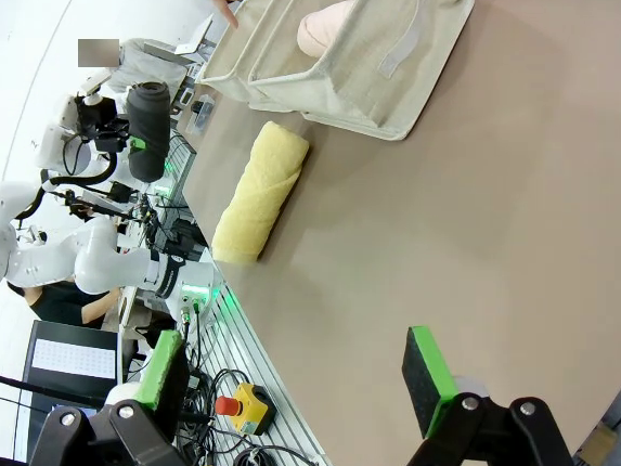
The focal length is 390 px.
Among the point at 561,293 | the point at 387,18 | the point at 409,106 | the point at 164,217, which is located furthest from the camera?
the point at 164,217

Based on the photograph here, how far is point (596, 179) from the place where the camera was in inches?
9.15

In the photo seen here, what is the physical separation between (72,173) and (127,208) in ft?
6.724

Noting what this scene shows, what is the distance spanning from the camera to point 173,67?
2522mm

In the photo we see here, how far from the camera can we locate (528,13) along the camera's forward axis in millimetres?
313

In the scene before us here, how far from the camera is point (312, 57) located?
23.59 inches

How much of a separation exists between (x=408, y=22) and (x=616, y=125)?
0.233 m

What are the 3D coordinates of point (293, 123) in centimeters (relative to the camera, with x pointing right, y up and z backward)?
(-3.0, 19.3, -67.0)

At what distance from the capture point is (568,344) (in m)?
0.219

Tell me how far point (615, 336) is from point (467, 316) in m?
0.123

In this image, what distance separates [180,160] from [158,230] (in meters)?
0.434

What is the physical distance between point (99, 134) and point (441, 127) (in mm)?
642

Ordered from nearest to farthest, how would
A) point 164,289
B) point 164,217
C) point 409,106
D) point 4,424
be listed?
point 409,106 → point 164,289 → point 164,217 → point 4,424

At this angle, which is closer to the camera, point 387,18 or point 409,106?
point 387,18

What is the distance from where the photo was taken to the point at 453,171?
351mm

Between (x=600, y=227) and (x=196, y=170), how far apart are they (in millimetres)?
1050

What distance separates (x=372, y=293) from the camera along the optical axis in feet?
1.284

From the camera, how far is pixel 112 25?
12.402ft

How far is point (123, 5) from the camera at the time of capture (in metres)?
3.766

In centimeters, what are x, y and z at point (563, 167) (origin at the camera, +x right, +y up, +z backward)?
(19.6, 5.1, -25.8)

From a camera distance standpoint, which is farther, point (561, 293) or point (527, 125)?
point (527, 125)

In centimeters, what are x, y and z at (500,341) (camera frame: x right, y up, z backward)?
(14.2, -8.1, -26.3)

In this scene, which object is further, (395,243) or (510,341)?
(395,243)
